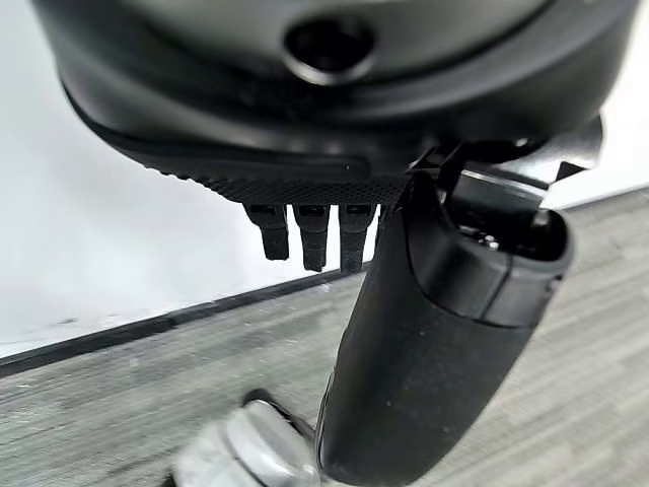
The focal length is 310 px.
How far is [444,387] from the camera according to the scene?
6.4 centimetres

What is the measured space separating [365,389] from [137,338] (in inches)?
24.13

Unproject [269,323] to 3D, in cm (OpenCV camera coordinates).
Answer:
(-13.6, 13.1, 60.1)

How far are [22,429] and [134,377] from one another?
0.578 ft

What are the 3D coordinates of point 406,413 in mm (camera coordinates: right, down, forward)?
(15, 35, 68)

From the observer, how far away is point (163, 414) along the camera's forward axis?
529 millimetres

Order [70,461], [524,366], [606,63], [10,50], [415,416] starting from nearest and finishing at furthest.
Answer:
[606,63] < [415,416] < [10,50] < [70,461] < [524,366]

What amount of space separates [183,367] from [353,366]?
58.6 cm

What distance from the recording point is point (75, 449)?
49.4 centimetres

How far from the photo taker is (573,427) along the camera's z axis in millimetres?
637

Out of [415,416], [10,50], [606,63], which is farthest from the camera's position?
[10,50]

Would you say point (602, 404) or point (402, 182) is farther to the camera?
point (602, 404)

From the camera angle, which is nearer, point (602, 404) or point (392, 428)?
point (392, 428)

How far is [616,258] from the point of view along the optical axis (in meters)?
0.797

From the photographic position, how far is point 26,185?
20.2 cm

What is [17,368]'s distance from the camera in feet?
1.632

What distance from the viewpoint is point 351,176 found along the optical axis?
0.206ft

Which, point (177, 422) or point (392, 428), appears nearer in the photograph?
point (392, 428)

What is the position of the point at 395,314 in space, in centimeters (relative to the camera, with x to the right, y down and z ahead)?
(1.2, 1.2, 6.2)

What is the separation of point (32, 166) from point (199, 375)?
456mm

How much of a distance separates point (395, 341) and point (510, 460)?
0.731 meters

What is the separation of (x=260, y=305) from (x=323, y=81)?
0.592 metres

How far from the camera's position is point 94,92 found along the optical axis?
4.9 centimetres
